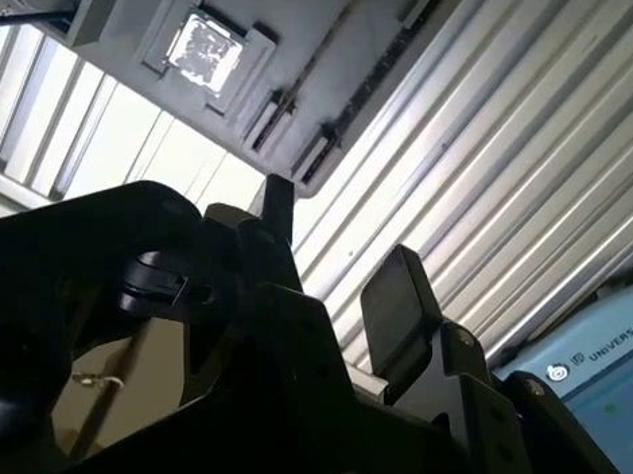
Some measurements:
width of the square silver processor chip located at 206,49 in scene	4 cm
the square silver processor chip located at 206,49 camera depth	30 cm
